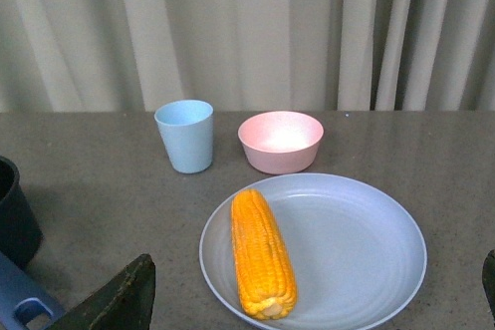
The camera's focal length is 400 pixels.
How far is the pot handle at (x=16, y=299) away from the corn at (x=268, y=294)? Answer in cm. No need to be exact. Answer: Approximately 18 cm.
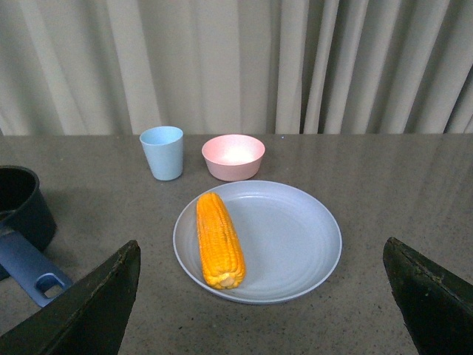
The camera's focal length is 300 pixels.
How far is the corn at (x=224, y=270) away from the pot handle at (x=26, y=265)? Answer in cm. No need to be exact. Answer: Approximately 19 cm.
